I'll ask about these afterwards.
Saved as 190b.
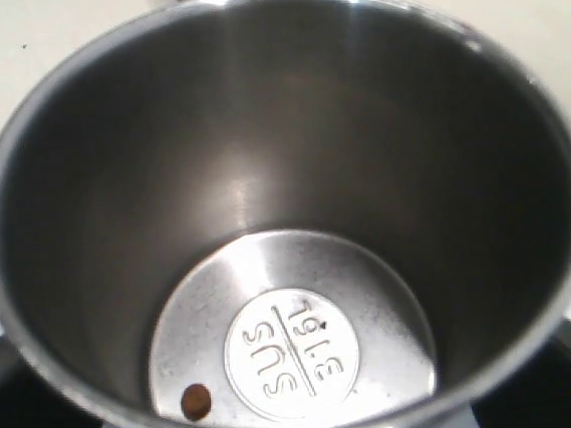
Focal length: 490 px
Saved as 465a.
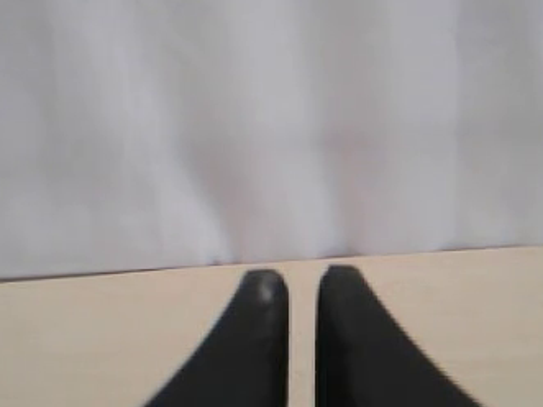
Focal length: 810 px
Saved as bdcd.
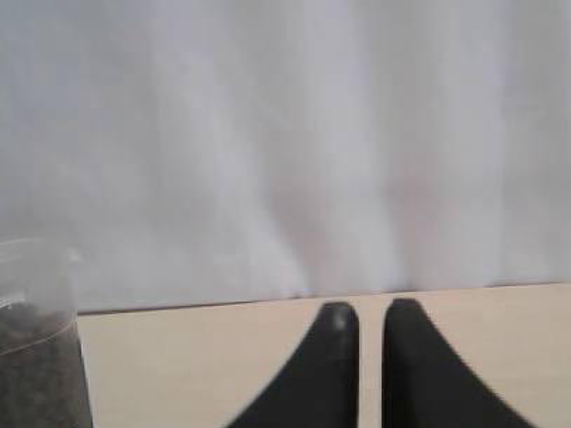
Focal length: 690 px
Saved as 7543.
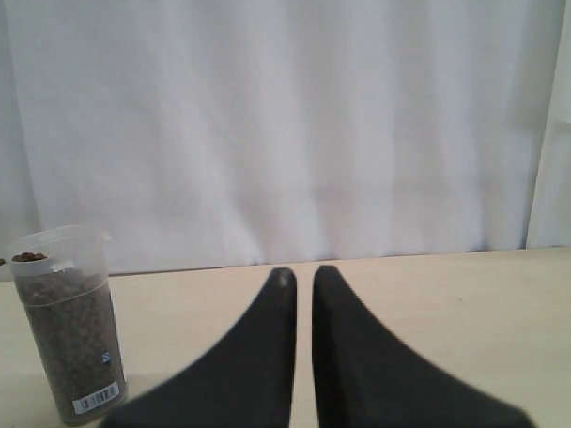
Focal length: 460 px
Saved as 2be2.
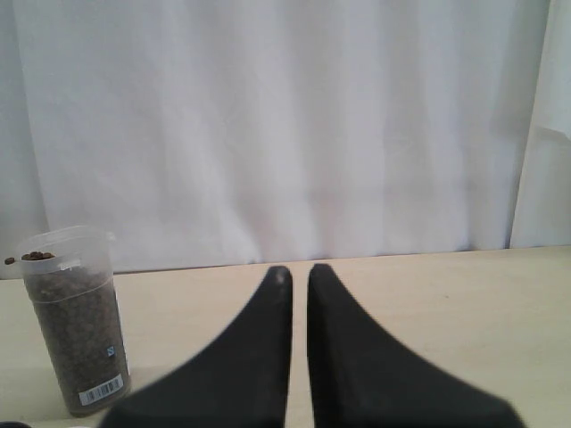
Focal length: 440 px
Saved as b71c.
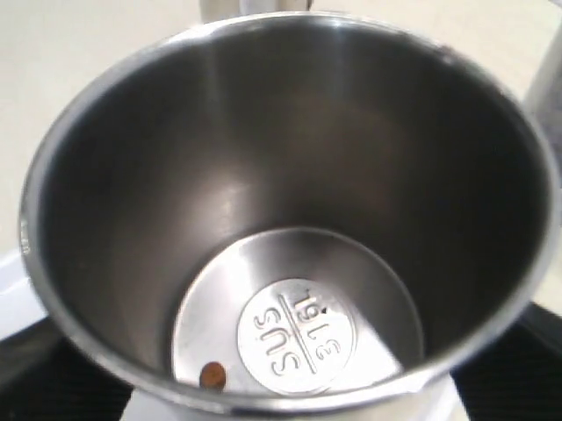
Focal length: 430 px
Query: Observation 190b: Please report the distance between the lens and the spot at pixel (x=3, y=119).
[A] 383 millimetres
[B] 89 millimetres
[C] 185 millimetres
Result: C
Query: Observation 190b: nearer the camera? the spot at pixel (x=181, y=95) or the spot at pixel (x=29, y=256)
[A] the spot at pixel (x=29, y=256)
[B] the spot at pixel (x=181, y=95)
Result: A
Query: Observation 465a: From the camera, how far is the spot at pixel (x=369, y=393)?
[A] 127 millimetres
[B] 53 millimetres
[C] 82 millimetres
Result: C
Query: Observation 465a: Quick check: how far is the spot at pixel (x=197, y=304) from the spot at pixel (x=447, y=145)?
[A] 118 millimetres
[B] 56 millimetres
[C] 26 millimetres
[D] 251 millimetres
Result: D
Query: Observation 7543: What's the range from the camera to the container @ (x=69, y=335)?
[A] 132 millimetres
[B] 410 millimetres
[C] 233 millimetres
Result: B
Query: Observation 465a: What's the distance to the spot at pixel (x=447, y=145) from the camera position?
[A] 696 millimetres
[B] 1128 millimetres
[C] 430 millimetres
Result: A
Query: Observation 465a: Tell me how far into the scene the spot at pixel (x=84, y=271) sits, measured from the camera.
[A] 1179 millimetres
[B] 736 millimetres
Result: B
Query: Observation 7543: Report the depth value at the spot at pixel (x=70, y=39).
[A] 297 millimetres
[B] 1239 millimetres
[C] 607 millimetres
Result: C
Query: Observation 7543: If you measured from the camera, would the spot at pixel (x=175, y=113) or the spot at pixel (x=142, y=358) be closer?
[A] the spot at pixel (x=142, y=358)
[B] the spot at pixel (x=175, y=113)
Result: A
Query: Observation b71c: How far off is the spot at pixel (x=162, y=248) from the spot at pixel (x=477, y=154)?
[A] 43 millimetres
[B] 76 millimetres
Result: B
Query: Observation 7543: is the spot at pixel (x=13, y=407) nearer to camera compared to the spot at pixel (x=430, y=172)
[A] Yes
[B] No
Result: A
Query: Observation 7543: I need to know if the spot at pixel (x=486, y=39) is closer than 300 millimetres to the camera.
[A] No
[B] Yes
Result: A
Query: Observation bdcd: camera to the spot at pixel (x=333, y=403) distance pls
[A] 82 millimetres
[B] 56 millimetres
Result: A
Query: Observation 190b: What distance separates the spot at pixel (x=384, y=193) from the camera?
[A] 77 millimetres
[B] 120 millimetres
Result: B
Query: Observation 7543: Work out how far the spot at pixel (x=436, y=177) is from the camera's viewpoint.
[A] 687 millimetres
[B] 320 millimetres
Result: A
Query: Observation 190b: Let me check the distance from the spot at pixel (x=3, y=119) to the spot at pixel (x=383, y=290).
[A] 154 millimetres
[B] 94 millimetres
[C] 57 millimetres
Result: A
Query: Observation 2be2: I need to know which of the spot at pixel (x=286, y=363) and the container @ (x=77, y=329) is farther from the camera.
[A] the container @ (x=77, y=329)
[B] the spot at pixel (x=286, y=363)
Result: A
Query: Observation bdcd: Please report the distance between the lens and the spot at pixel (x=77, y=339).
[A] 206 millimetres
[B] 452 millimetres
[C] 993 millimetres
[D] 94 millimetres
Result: B
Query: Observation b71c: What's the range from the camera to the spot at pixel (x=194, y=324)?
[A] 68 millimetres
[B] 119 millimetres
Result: B
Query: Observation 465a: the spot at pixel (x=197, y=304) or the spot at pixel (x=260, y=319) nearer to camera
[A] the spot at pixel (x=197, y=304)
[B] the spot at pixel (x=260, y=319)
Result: B
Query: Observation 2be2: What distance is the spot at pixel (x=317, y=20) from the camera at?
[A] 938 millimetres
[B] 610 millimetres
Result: B
